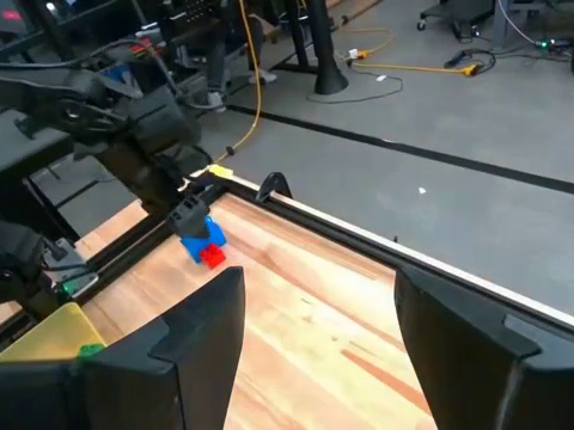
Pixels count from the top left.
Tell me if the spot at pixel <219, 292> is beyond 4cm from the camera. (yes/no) Yes.
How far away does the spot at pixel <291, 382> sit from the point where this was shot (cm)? About 45.5cm.
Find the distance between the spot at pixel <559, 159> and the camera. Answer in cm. About 186.3cm.
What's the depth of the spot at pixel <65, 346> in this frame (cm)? About 57.5cm.
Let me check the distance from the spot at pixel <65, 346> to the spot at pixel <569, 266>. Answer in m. About 1.619m.
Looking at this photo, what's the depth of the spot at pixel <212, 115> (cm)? About 331.6cm.
